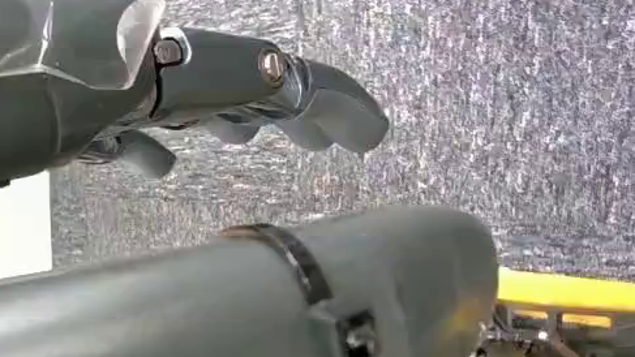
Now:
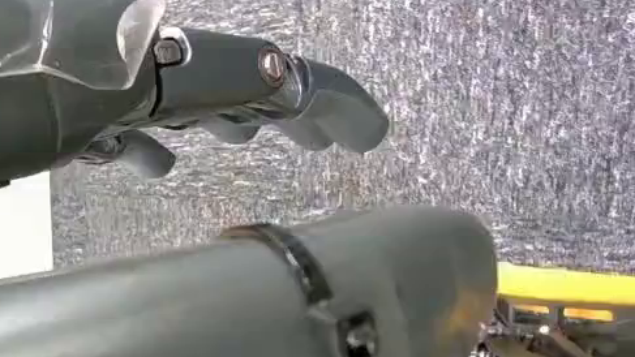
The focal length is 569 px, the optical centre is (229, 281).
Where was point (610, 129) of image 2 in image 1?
[610, 136]
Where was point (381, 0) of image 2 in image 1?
[382, 5]
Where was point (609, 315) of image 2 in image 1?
[607, 322]
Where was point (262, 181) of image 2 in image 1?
[262, 185]
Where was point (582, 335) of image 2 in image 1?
[580, 341]
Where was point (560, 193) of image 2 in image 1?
[559, 199]
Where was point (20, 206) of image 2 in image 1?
[20, 207]
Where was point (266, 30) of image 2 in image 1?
[267, 34]
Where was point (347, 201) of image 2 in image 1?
[347, 205]
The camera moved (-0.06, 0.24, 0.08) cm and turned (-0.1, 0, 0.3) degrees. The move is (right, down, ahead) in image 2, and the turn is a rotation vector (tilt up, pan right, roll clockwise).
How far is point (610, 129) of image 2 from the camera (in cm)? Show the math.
Match in image 1: (610, 136)
Lens distortion: small
Without the rotation = (610, 136) rotated by (0.1, 0, -0.3) degrees = (609, 133)
Shift in y = 133 - 129 = 4 px, too small to triangulate
Depth by eye: about 49.2 cm
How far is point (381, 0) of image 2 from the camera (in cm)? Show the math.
Match in image 1: (382, 5)
Lens distortion: small
Without the rotation = (382, 5) rotated by (0.1, 0, -0.3) degrees = (381, 3)
Shift in y = 3 - 0 = 3 px, too small to triangulate
Depth by eye: about 61.5 cm
